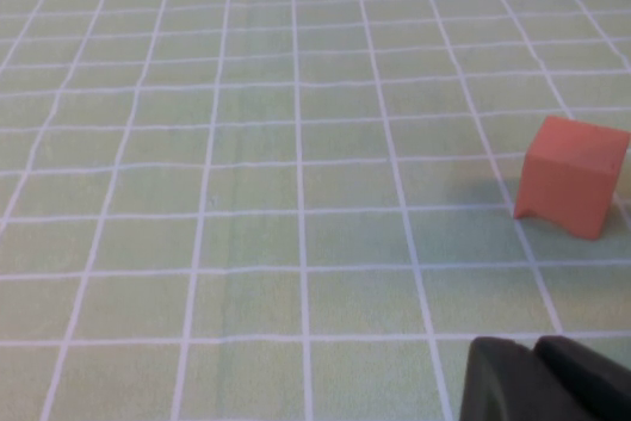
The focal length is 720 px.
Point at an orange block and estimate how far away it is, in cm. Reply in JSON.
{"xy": [571, 175], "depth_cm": 31.0}
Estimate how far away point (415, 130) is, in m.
0.399
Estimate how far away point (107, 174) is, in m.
0.392
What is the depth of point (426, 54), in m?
0.463
